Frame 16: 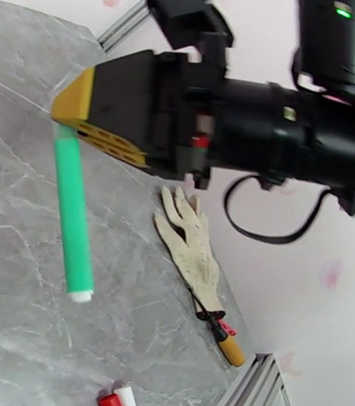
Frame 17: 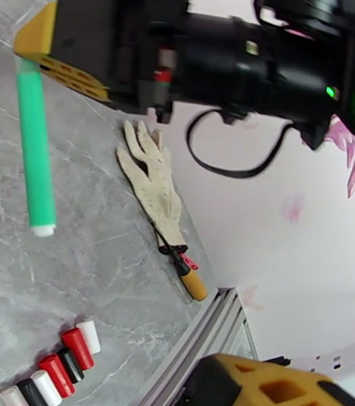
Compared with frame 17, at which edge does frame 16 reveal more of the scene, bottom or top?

top

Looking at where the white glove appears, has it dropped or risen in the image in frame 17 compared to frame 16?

risen

